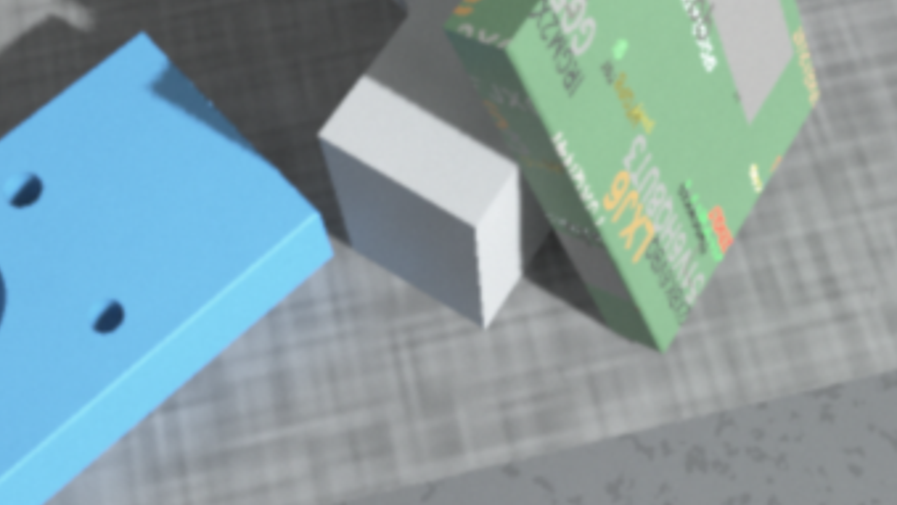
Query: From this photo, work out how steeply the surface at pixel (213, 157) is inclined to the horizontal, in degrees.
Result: 0
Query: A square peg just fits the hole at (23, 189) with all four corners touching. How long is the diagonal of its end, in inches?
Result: 0.3
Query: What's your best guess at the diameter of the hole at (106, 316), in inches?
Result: 0.3
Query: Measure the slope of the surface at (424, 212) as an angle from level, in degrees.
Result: 89
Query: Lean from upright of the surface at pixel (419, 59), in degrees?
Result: 90
